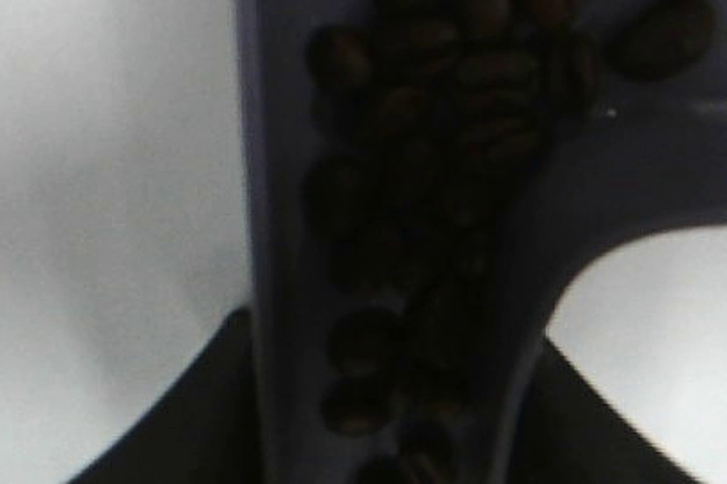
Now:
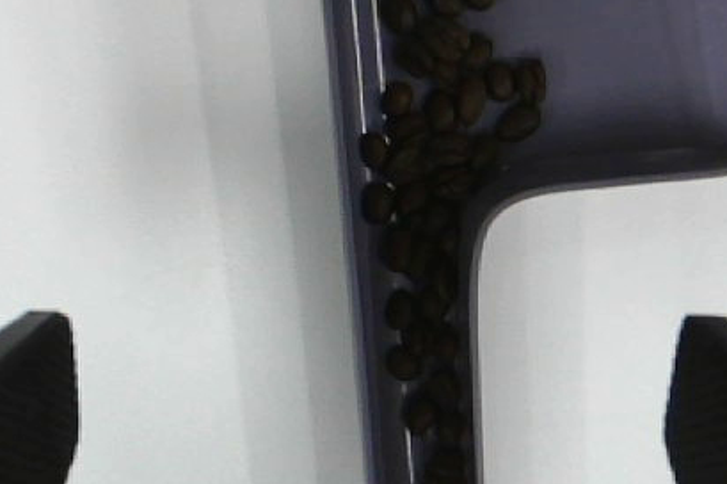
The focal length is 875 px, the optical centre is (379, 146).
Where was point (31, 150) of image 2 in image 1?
out of view
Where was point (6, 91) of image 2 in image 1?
out of view
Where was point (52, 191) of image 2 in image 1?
out of view
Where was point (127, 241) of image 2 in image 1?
out of view
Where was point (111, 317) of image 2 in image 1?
out of view
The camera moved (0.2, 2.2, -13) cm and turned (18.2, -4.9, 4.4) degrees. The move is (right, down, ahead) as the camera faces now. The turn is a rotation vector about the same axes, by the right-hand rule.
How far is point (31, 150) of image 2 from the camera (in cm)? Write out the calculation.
Match in image 1: out of view, so can't triangulate
Depth by eye ≈ 24.2 cm
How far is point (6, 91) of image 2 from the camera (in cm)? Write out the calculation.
Match in image 1: out of view, so can't triangulate
Depth by eye ≈ 23.8 cm
